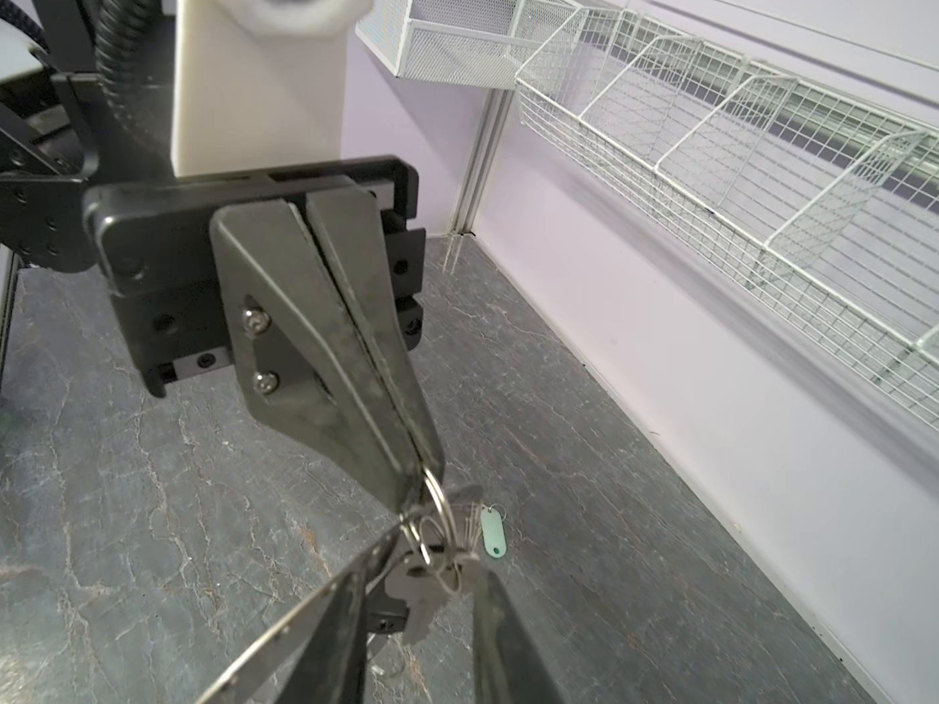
Operator: Report fingertip-to-pale green tag at pixel (492, 535) range.
Robot: roughly 39.6 centimetres
